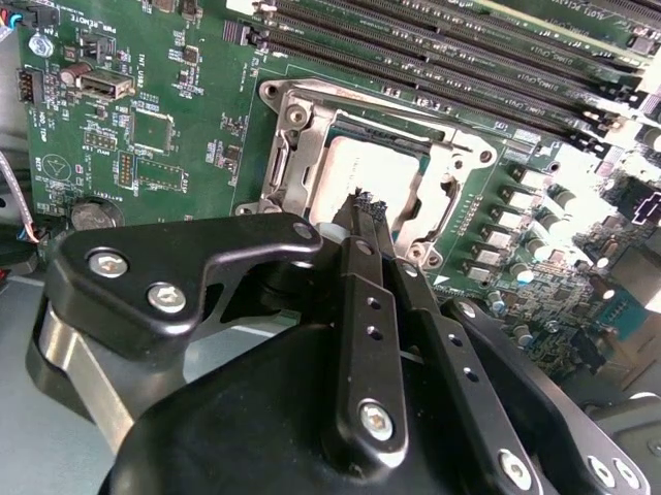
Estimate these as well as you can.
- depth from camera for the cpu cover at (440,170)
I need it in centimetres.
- Maybe 16.6 centimetres.
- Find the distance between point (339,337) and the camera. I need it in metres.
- 0.081 metres.
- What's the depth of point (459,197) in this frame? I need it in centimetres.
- 17.6 centimetres, roughly.
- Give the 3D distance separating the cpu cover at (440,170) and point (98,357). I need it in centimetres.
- approx 13.9 centimetres
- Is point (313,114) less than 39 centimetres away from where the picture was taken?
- yes
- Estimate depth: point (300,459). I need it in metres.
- Its depth is about 0.060 metres.
